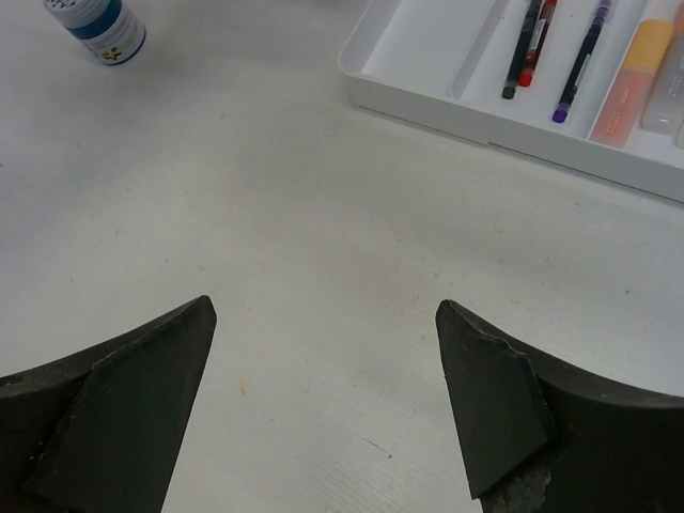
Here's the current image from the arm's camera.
Counting only the direction the gripper points, the white-bodied jar @ (97, 26) is ahead of the jaw tips by 0.366 m.
The TCP must translate sideways to align with the white-bodied jar @ (97, 26), by 0.243 m left.
